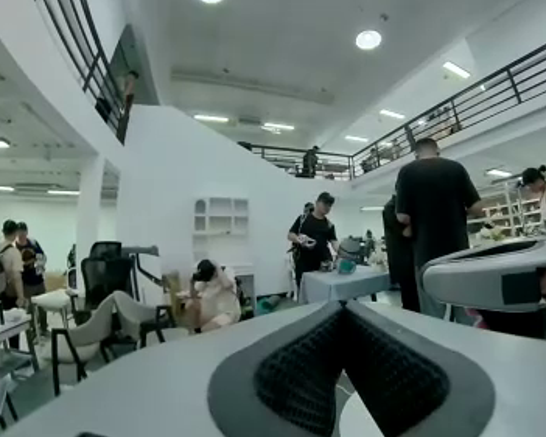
The range from the camera to the spot at (226, 98) is 25.7 ft.
Of the spot at (518, 97) and the spot at (506, 160), the more distant from the viewpoint is the spot at (506, 160).
The depth offset of the spot at (227, 243) relative to the spot at (350, 268) is 6.8 ft.
The picture puts the spot at (506, 137) at a depth of 8.4 ft.
The spot at (439, 28) appears at a camera distance of 11.3 ft.
